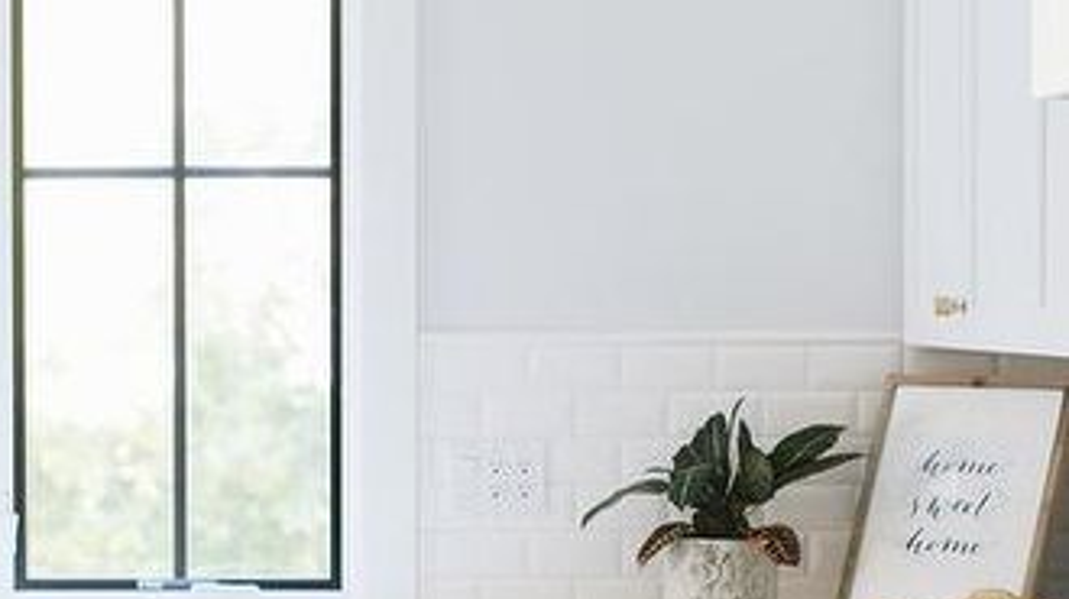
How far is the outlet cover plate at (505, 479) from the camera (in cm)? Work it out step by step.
Edge pixels: (447, 479), (550, 479)
Real size: about 17.4 cm
Size in the image = 550 - 447 = 103 px
Focal length: about 2500 px
Distance from the camera = focal length * real size / size in the image = 2500 * 17.4 / 103 = 422.3 cm
